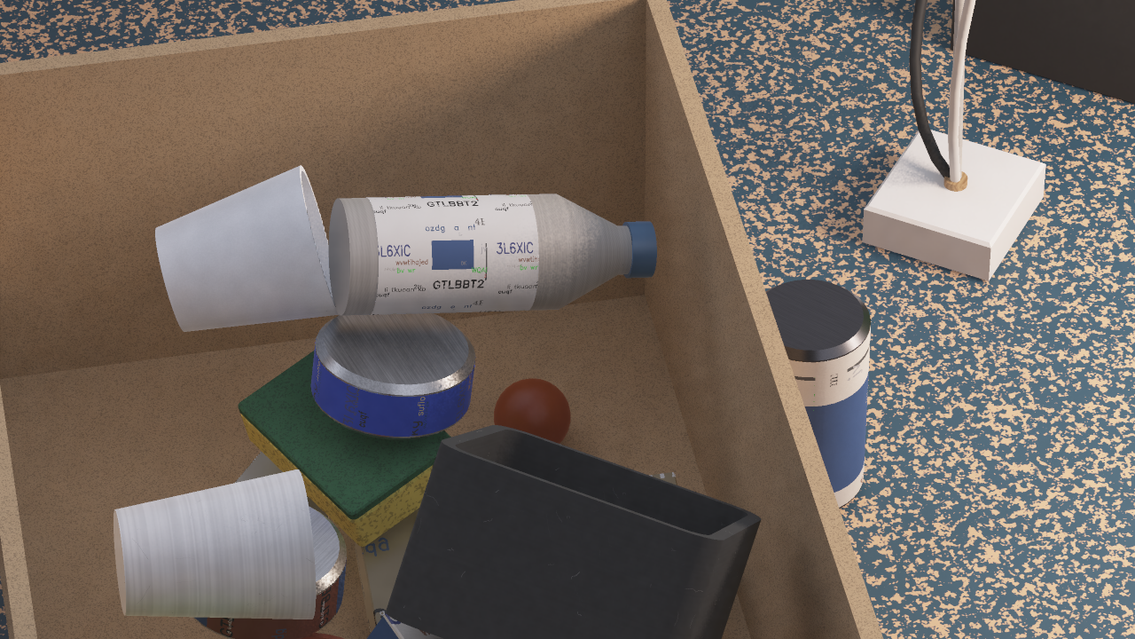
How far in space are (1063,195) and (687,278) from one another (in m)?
0.327

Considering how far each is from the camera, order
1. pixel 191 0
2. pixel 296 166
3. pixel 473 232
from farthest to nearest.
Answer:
pixel 191 0 → pixel 296 166 → pixel 473 232

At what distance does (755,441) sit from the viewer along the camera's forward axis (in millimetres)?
2391

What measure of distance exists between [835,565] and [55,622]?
0.493 m

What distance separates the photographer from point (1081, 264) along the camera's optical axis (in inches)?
106.89

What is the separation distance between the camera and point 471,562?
2191 millimetres

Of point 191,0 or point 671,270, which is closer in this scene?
point 671,270

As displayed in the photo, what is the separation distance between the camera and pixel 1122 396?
2.629 meters

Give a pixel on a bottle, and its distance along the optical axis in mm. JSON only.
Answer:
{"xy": [476, 253], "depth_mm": 2423}

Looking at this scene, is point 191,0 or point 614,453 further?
point 191,0

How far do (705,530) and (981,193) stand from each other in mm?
473

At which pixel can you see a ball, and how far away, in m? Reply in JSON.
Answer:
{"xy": [534, 409], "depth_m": 2.563}

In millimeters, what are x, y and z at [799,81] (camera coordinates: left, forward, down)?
(-142, 2847, -146)

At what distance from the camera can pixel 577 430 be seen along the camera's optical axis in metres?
2.606

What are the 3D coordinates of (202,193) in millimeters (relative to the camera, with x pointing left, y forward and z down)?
(203, 2581, -70)

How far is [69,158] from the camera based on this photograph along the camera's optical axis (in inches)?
100.31

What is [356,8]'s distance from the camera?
290.5 cm

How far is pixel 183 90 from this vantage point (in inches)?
99.70

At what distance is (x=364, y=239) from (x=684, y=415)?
0.911ft
